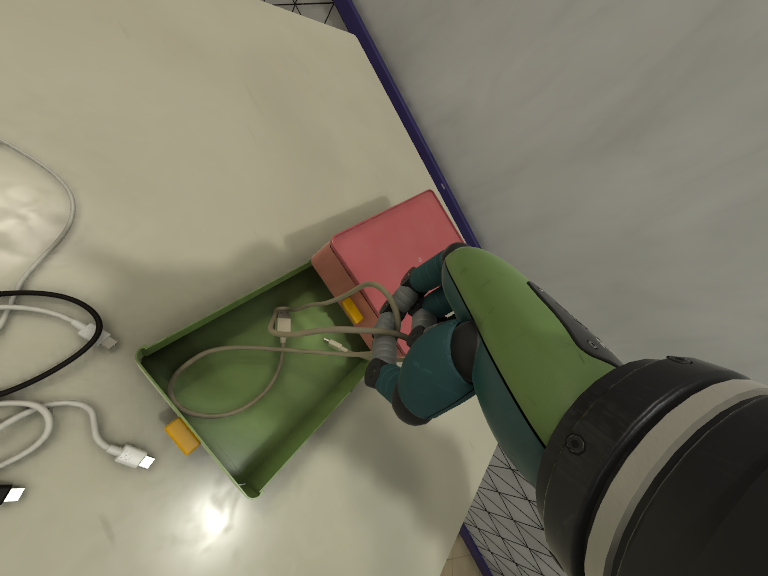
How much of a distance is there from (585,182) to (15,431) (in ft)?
2.513

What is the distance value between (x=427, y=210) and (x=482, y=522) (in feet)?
4.406

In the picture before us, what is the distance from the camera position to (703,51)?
0.383 metres

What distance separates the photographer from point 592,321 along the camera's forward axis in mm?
595

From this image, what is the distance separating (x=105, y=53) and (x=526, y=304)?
0.456 meters

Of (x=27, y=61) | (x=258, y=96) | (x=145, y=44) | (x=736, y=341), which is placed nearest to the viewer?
(x=27, y=61)

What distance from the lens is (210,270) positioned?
0.919ft

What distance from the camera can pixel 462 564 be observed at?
3.941ft

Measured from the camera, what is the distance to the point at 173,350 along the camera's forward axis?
0.239m

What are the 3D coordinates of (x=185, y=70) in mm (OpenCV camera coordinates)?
(-239, -262, 329)

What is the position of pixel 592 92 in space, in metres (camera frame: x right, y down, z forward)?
(0.356, -0.334, 0.466)

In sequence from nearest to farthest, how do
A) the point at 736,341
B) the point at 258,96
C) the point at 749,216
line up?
the point at 258,96, the point at 749,216, the point at 736,341

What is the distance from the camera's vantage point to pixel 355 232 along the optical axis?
0.950ft

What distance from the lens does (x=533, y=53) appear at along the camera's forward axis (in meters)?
0.495

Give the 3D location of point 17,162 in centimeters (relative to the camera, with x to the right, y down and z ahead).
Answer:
(-29.2, -10.0, 21.8)

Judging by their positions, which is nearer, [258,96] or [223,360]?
[223,360]

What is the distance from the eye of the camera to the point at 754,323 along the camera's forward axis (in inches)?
17.61

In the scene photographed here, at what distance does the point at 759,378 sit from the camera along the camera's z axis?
0.467 meters

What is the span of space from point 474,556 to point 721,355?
1.331 meters

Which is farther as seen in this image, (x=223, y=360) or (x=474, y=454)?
(x=474, y=454)

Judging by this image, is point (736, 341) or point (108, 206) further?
point (736, 341)

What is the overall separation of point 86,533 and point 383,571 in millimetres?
269

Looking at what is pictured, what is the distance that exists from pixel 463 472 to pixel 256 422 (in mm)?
319
